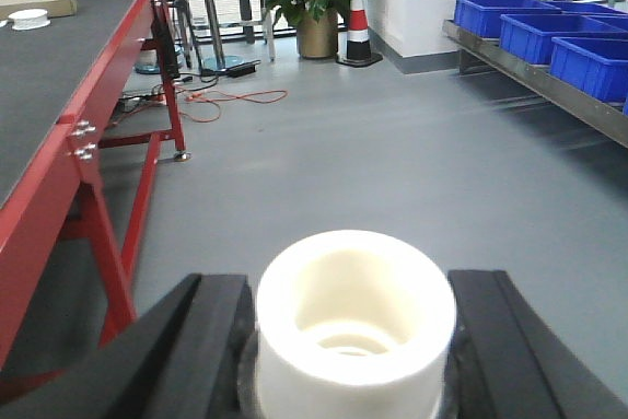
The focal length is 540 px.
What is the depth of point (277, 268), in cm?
10.6
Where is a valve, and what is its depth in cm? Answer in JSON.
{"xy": [356, 324], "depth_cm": 11.0}
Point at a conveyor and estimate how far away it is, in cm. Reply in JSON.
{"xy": [44, 78], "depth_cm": 120.5}
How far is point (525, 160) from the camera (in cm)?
237.1
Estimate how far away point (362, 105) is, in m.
2.946
